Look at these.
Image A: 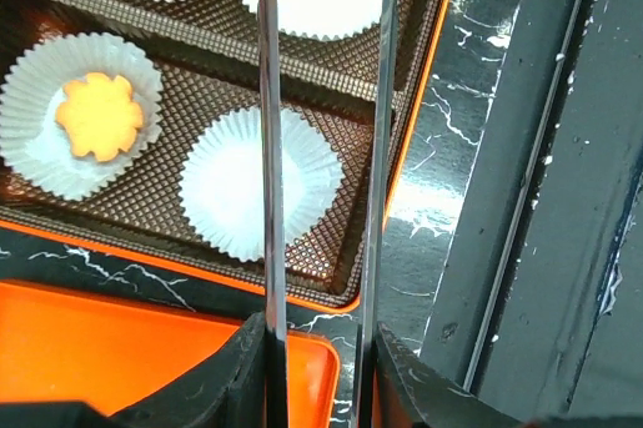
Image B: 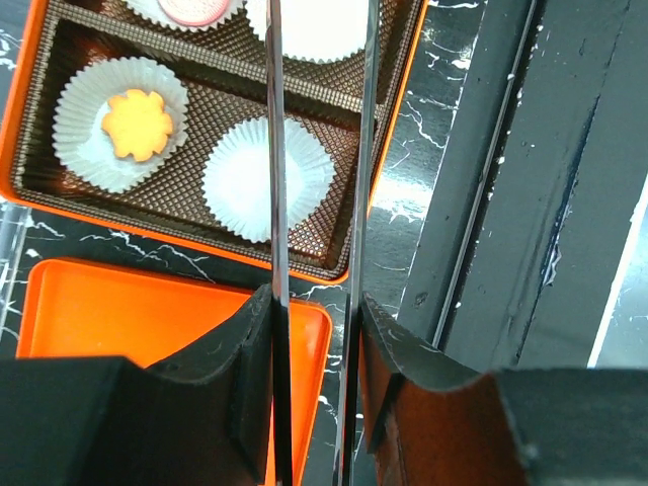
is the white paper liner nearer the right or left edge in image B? left
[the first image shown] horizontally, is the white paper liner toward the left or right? left
